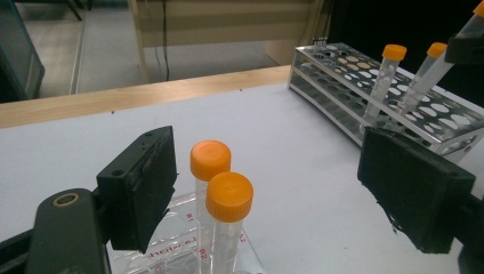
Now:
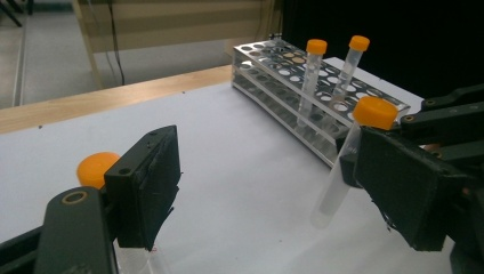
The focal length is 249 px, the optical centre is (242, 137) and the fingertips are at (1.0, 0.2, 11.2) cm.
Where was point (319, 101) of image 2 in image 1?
[390, 108]
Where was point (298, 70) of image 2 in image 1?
[360, 75]
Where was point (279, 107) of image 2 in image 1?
[339, 112]
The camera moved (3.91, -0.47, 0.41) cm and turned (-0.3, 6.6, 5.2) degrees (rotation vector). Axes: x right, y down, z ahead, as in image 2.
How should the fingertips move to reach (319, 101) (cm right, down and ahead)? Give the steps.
In image 1: (390, 108)
Lens distortion: small
Without the rotation = (390, 108) rotated by (0.3, -6.6, -5.2) degrees = (351, 97)
Parallax in x = 351 − 319 = 32 px
Pixels from centre = 351 − 242 = 109 px
Depth = (focal length × move right − pixels from centre × move ahead) / parallax = (249 × 3.91 − 109 × 0.41) / 32 = (973.59 − 44.69) / 32 = 928.9 / 32 = 29.0 cm
Right of the camera = (x − centre x) × depth / focal length = (319 − 242) × 29.0 / 249 = 9.0 cm
Down from the camera = (y − centre y) × depth / focal length = (101 − 137) × 29.0 / 249 = -4.2 cm
From the fingertips = (right, down, depth) − fingertips = (9.0, -4.2, 29.0) − (1.0, 0.2, 11.2) = (8.0, -4.4, 17.8) cm
Between the fingers? no
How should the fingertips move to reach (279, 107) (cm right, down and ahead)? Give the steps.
In image 1: (339, 112)
Lens distortion: small
Without the rotation = (339, 112) rotated by (0.3, -6.6, -5.2) degrees = (305, 105)
Parallax in x = 305 − 279 = 26 px
Pixels from centre = 305 − 242 = 63 px
Depth = (focal length × move right − pixels from centre × move ahead) / parallax = (249 × 3.91 − 63 × 0.41) / 26 = (973.59 − 25.83) / 26 = 947.76 / 26 = 36.5 cm
Right of the camera = (x − centre x) × depth / focal length = (279 − 242) × 36.5 / 249 = 5.4 cm
Down from the camera = (y − centre y) × depth / focal length = (107 − 137) × 36.5 / 249 = -4.4 cm
From the fingertips = (right, down, depth) − fingertips = (5.4, -4.4, 36.5) − (1.0, 0.2, 11.2) = (4.4, -4.6, 25.3) cm
Between the fingers? no
